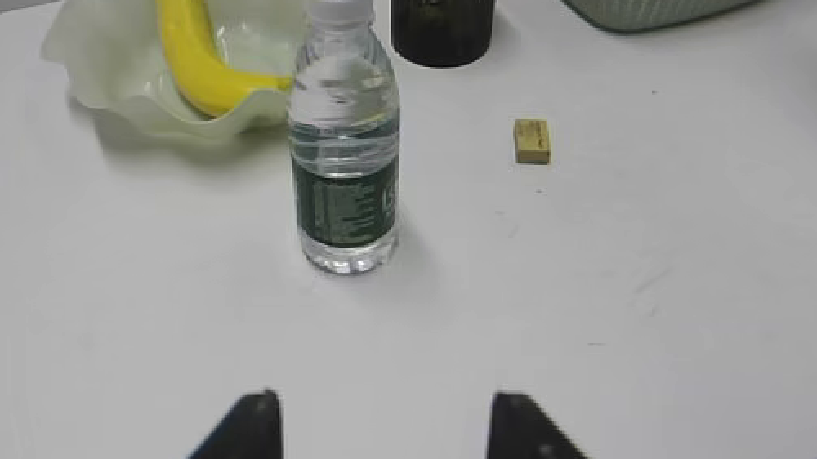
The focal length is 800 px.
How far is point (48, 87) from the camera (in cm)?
58.4
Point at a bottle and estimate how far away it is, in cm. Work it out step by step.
Position in the image: (345, 136)
Endpoints: (288, 120), (399, 120)
Size in the image = 399 − 288 = 111 px
True size ≈ 5.4 cm
Depth = focal length × true size / size in the image = 800 × 5.4 / 111 = 38.9 cm
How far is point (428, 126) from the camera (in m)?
0.551
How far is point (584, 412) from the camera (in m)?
0.397
